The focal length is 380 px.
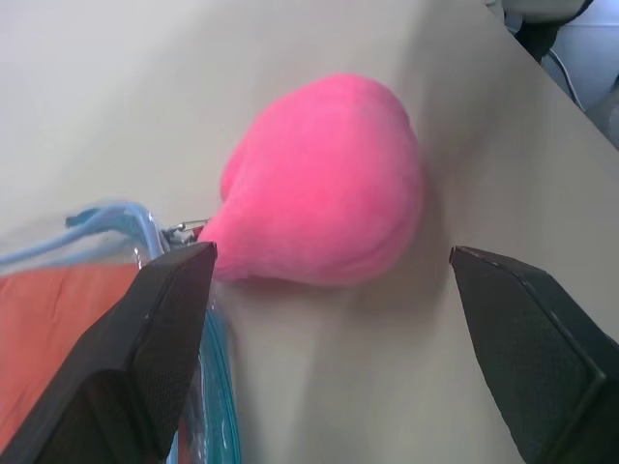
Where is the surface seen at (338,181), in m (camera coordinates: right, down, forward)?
(0.008, -0.015, 0.108)

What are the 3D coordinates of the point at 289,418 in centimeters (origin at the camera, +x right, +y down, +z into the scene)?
(-0.7, 6.5, 13.3)

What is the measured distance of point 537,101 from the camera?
19.7 cm

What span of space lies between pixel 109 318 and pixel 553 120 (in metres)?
0.212

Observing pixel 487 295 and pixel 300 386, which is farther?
pixel 300 386

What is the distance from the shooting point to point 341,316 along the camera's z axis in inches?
5.85

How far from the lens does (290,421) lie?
0.132 metres

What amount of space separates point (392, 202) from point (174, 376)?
0.072 m

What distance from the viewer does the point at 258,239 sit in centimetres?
11.2

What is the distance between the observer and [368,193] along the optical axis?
0.107 m

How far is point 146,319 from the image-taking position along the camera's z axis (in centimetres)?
6.2

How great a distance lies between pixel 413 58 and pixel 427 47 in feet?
0.042

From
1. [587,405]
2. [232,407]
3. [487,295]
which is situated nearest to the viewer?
[587,405]

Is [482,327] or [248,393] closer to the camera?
[482,327]

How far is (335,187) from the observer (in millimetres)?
108

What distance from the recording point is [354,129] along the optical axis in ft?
0.396

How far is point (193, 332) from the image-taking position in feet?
0.263

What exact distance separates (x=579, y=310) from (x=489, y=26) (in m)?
0.232

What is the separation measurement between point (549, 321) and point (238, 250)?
83 millimetres

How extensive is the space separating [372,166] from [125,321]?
7.7 cm

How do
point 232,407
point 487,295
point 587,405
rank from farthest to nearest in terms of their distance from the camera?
point 232,407 → point 487,295 → point 587,405

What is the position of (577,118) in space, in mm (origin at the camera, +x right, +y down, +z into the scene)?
(133, -57, 186)
